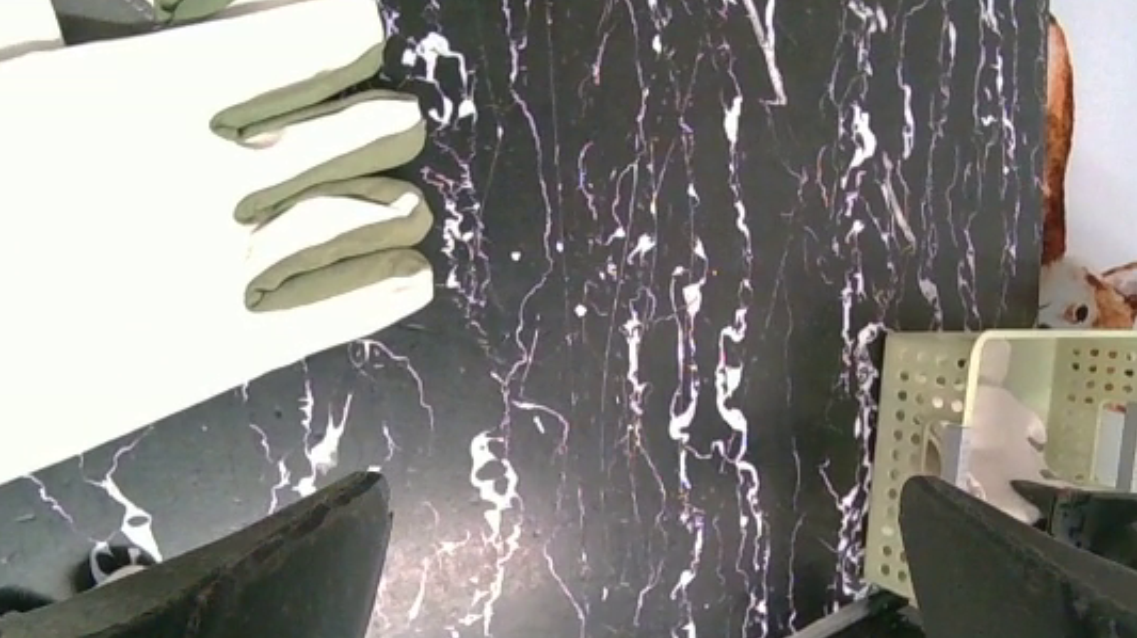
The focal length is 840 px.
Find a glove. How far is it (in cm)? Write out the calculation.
Location: (135, 301)
Edge pixels: (151, 34), (218, 391)
Size in pixels = √((218 − 151)² + (391 − 34)²) = 363 px
Physical size ≈ 13.4 cm
Depth = focal length × physical size / size in pixels = 840 × 13.4 / 363 = 31.0 cm
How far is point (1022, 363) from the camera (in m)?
0.748
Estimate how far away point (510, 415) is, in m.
0.435
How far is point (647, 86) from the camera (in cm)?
46.1
